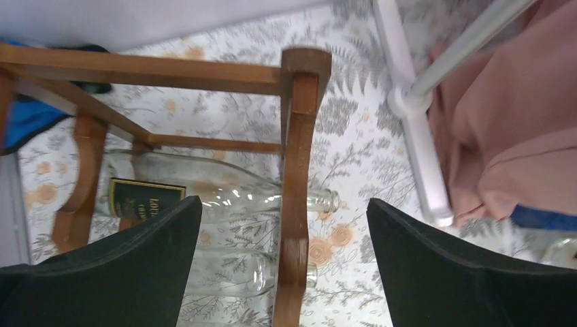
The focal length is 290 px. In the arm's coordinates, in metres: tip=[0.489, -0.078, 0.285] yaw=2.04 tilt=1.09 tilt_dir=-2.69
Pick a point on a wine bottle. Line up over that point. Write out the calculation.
Wine bottle: pixel (233, 272)
Spot straight below the gripper: (284, 206)
Gap right in the image ≈ -0.063 m
Gap up in the image ≈ -0.068 m
Image right, in the arm's axes = (cos(yaw), sin(yaw)) = (cos(2.04), sin(2.04)) = (-0.452, 0.892)
Image up, in the arm's axes = (-sin(yaw), cos(yaw)) = (-0.892, -0.452)
Move = gap right × image right + gap up × image up = -0.063 × (-0.452, 0.892) + (-0.068) × (-0.892, -0.452) = (0.089, -0.025) m
Goal = tip + move = (0.489, -0.078) + (0.089, -0.025) = (0.578, -0.103) m
Length of the move = √(0.089² + (-0.025)²) = 0.092 m
Already lined up (within 0.02 m)? 0.092 ≥ 0.02, so no
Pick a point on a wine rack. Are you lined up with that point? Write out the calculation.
Wine rack: pixel (37, 69)
Spot straight below the gripper: (284, 206)
Gap right in the image ≈ -0.156 m
Gap up in the image ≈ 0.084 m
Image right, in the arm's axes = (cos(yaw), sin(yaw)) = (cos(2.04), sin(2.04)) = (-0.452, 0.892)
Image up, in the arm's axes = (-sin(yaw), cos(yaw)) = (-0.892, -0.452)
Move = gap right × image right + gap up × image up = -0.156 × (-0.452, 0.892) + 0.084 × (-0.892, -0.452) = (-0.004, -0.177) m
Goal = tip + move = (0.489, -0.078) + (-0.004, -0.177) = (0.485, -0.255) m
Length of the move = √((-0.004)² + (-0.177)²) = 0.177 m
Lined up (within 0.02 m)? 0.177 ≥ 0.02, so no
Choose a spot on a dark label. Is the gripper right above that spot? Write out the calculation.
Dark label: pixel (139, 199)
Spot straight below the gripper: (284, 206)
Gap right in the image ≈ -0.149 m
Gap up in the image ≈ 0.018 m
Image right, in the arm's axes = (cos(yaw), sin(yaw)) = (cos(2.04), sin(2.04)) = (-0.452, 0.892)
Image up, in the arm's axes = (-sin(yaw), cos(yaw)) = (-0.892, -0.452)
Move = gap right × image right + gap up × image up = -0.149 × (-0.452, 0.892) + 0.018 × (-0.892, -0.452) = (0.051, -0.141) m
Goal = tip + move = (0.489, -0.078) + (0.051, -0.141) = (0.540, -0.219) m
Length of the move = √(0.051² + (-0.141)²) = 0.150 m
Lined up (within 0.02 m)? 0.150 ≥ 0.02, so no
